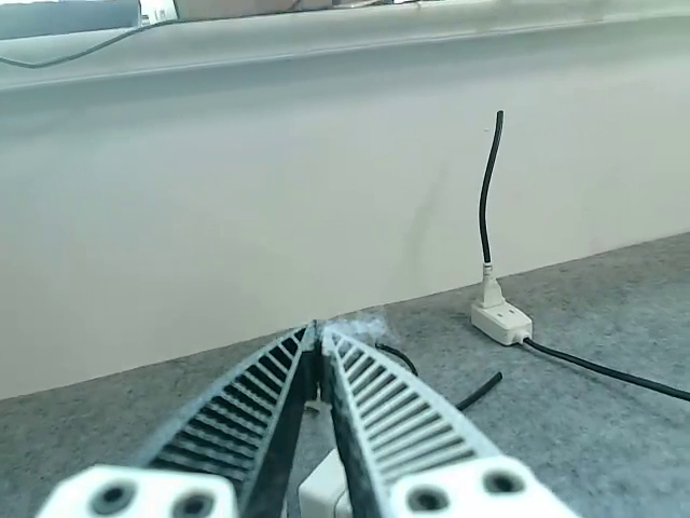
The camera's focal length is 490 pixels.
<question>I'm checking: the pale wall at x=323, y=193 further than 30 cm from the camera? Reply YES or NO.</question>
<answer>YES.</answer>
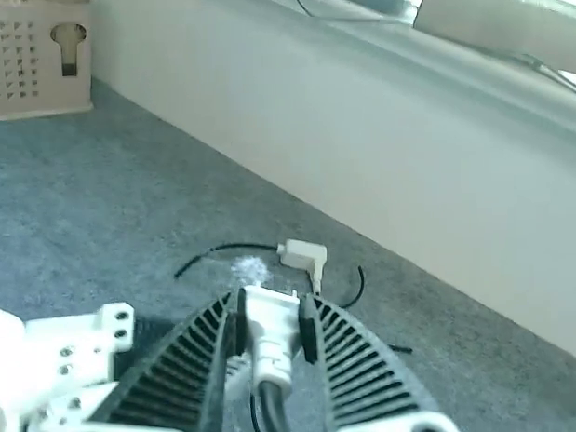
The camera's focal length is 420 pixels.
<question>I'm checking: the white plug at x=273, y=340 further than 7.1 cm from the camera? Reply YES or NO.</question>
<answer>YES.</answer>
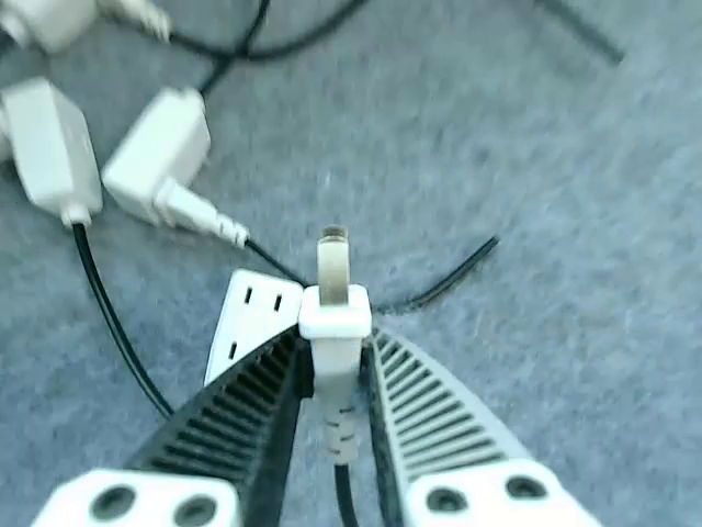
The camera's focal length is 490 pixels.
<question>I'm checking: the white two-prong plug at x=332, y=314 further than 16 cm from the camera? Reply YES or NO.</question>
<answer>NO.</answer>
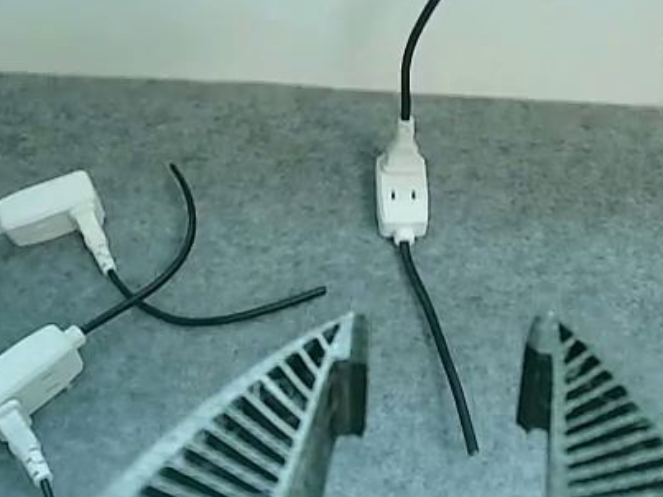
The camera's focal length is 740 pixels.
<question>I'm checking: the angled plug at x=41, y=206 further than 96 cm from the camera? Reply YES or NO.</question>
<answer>NO.</answer>
